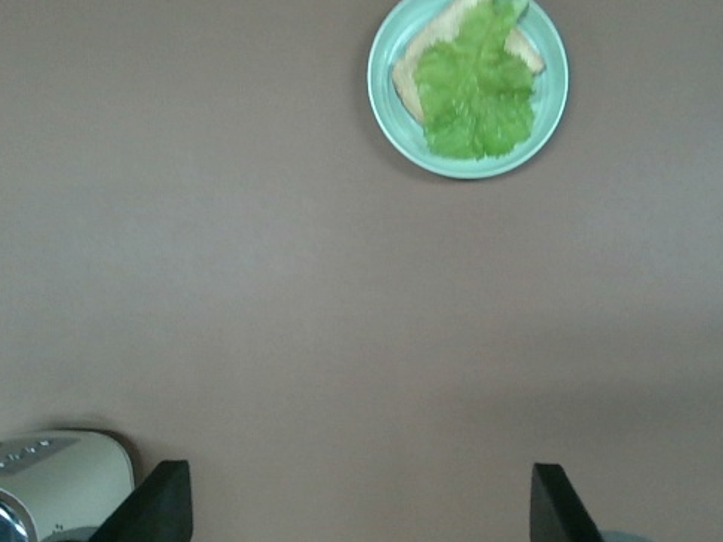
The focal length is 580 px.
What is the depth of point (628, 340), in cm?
58.8
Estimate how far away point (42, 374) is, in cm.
58.3
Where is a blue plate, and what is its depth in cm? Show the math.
Pixel: (424, 5)
Opposite edges: (367, 77), (567, 77)
Apparent size = 567 - 367 = 200 px
Physical size ~ 19.8 cm
Depth = focal length * physical size / apparent size = 580 * 19.8 / 200 = 57.4 cm
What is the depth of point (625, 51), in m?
0.595
